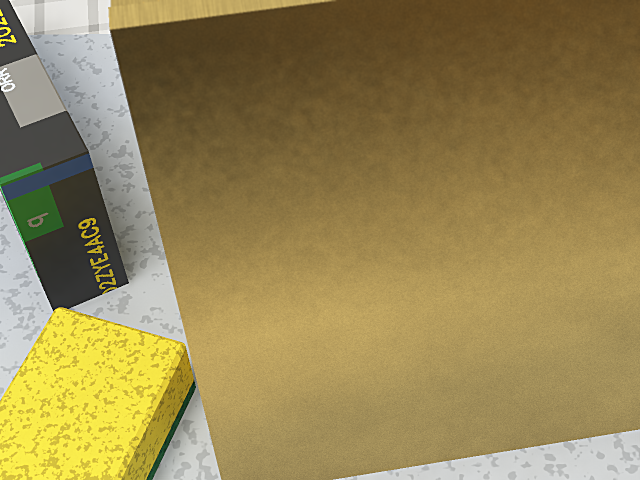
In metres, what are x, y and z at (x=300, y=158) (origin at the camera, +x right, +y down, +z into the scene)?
(-0.005, -0.021, 0.268)

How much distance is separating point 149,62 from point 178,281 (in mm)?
84

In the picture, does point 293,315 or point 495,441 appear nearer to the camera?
point 293,315

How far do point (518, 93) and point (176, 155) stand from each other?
8.7 cm

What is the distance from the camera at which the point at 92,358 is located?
1.379 feet

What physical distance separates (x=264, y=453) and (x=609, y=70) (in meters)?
0.205

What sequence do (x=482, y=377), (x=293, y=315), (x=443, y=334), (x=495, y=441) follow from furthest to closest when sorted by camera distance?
(x=495, y=441)
(x=482, y=377)
(x=443, y=334)
(x=293, y=315)

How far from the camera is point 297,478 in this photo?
0.417 meters

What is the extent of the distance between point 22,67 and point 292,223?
20.6 centimetres

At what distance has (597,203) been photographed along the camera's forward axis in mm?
304

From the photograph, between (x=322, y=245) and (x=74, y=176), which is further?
(x=74, y=176)

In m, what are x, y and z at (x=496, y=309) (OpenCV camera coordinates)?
(0.058, 0.023, 0.341)

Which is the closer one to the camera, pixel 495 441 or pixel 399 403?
pixel 399 403

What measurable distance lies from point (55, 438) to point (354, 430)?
0.376ft

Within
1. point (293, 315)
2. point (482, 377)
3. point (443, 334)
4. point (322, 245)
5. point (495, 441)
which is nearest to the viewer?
point (322, 245)

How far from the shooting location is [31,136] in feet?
1.370

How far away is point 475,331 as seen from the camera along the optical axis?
13.76 inches

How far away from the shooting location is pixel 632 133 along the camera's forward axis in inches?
11.08

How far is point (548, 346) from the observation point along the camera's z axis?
0.366 meters

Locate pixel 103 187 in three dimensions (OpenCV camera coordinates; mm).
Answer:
(-109, -26, 523)

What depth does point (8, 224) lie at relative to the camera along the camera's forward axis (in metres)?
0.510

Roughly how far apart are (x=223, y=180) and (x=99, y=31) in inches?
14.04

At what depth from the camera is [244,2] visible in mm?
230
